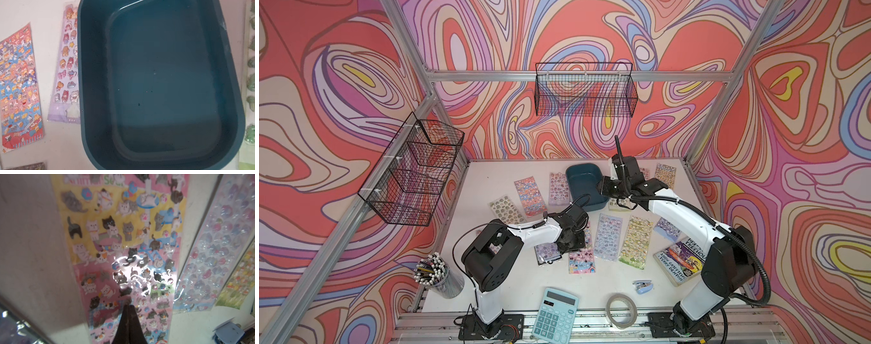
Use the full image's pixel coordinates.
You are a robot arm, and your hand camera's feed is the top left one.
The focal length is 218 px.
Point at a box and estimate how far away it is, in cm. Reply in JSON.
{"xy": [158, 85], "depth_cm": 29.8}
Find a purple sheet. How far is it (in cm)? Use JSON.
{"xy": [65, 65], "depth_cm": 38.2}
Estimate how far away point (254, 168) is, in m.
0.232
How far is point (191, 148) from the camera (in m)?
0.263
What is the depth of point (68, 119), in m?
0.354
